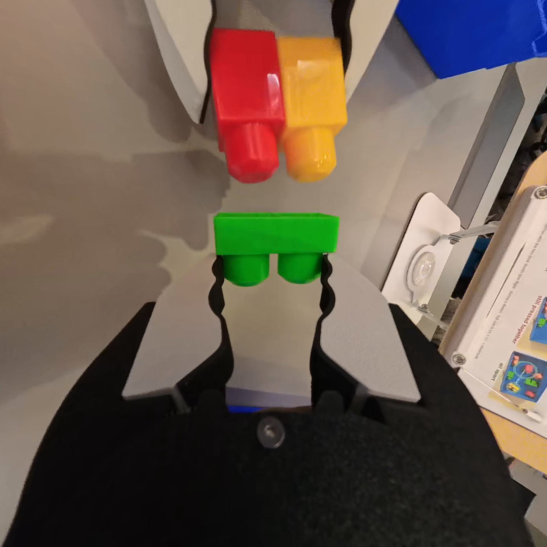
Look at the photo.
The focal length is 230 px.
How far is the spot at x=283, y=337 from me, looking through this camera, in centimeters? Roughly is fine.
29 cm.
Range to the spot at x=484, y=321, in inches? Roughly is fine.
10 in.
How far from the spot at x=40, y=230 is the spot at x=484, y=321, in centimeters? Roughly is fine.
41 cm.
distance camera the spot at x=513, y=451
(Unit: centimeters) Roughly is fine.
25 cm.
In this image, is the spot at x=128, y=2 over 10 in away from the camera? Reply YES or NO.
NO.
